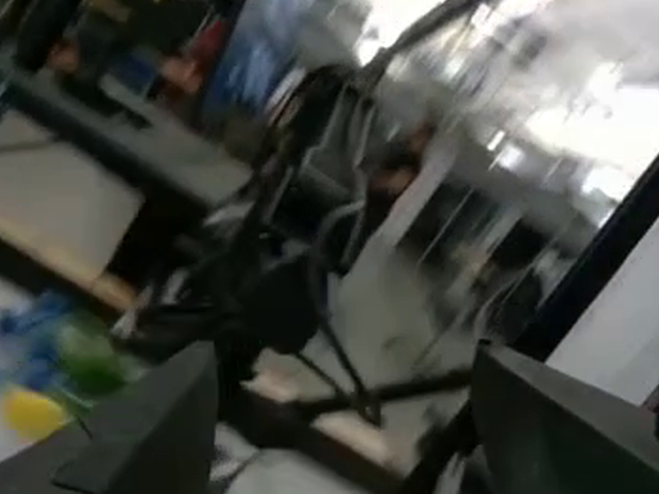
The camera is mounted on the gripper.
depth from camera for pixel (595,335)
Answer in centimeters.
I'd say 377.1 cm.
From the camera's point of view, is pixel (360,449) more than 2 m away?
No.
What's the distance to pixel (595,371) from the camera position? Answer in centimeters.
About 375.2 cm from the camera.
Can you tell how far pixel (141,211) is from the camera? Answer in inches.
Its depth is about 42.3 in.
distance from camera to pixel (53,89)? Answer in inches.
43.2 in, roughly.
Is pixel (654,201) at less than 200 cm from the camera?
Yes.
